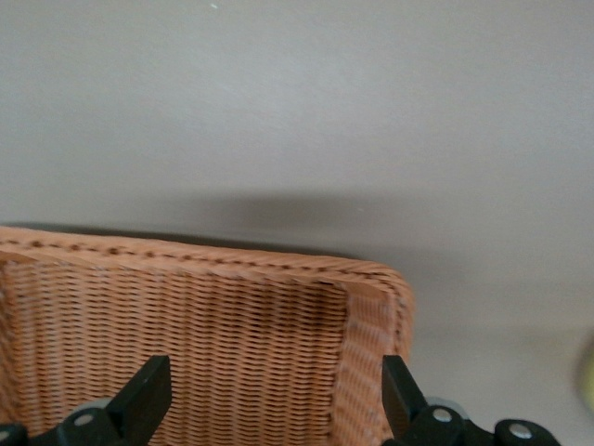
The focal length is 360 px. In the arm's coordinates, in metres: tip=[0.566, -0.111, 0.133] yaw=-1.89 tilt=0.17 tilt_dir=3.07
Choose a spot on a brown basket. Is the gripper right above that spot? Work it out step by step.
Brown basket: pixel (275, 339)
Going straight down, the gripper lands at: (280, 264)
Offset right in the image ≈ -0.007 m
Offset up in the image ≈ -0.065 m
Image right, in the arm's axes = (cos(yaw), sin(yaw)) = (cos(-1.89), sin(-1.89)) = (-0.314, -0.949)
Image up, in the arm's axes = (-sin(yaw), cos(yaw)) = (0.949, -0.314)
Move = offset right × image right + offset up × image up = -0.007 × (-0.314, -0.949) + (-0.065) × (0.949, -0.314) = (-0.059, 0.027) m
New position = tip + move = (0.566, -0.111) + (-0.059, 0.027) = (0.507, -0.084) m
Length of the move = √((-0.059)² + 0.027²) = 0.065 m
Lined up (within 0.02 m)? 0.065 ≥ 0.02, so no
